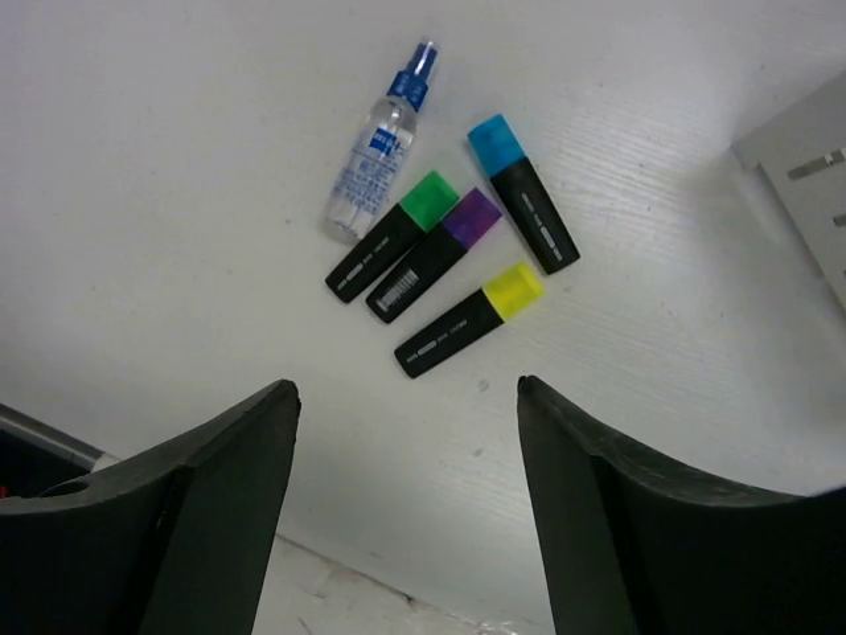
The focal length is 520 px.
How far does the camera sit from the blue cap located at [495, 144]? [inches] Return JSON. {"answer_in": 12.7}
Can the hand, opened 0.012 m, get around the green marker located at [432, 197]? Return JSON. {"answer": false}
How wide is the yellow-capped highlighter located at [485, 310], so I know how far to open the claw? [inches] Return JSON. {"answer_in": 1.0}
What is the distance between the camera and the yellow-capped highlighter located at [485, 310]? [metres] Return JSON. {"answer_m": 0.330}
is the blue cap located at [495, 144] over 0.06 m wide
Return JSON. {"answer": false}
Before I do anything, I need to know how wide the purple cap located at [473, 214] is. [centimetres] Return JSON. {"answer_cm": 3.1}
